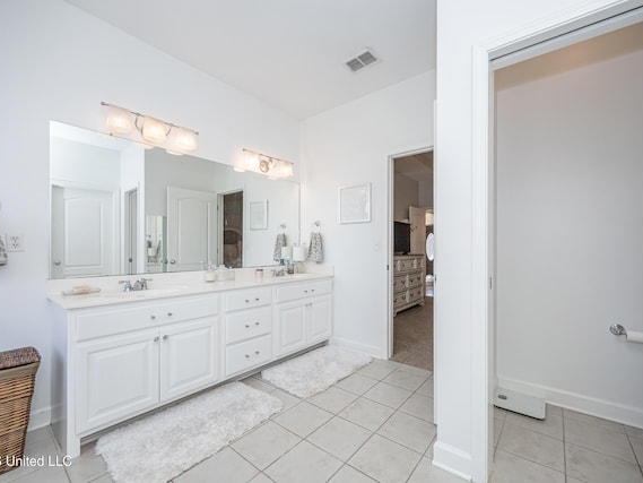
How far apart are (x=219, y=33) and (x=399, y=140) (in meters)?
1.79

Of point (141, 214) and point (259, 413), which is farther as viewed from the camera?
point (141, 214)

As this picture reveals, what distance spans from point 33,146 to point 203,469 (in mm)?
2217

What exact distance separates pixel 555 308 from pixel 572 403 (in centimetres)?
66

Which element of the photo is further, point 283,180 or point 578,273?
point 283,180

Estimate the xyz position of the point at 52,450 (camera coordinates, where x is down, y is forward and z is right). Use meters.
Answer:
(1.17, 1.69, -1.50)

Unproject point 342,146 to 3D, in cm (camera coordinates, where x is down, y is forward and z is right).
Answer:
(-110, 330, 26)

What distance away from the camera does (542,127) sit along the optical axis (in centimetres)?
206

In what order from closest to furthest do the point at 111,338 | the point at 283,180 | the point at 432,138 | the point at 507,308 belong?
the point at 111,338
the point at 507,308
the point at 432,138
the point at 283,180

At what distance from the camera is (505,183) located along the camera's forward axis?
7.28 ft

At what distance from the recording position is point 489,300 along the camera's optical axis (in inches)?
56.2

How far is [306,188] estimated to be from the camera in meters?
3.62

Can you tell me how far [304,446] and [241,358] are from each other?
95 centimetres

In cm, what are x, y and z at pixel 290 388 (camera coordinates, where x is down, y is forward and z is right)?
(117, 230, -24)

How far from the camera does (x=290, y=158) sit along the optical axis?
3.59 metres

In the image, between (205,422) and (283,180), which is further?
(283,180)

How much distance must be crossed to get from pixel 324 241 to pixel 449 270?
6.79ft

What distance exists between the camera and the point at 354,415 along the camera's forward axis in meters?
1.95

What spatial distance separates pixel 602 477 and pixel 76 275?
10.8ft

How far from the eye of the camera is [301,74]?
275 centimetres

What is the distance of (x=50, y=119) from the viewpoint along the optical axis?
1.99m

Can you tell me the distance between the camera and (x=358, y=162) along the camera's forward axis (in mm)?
3164

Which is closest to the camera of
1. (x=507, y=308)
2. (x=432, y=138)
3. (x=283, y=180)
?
(x=507, y=308)
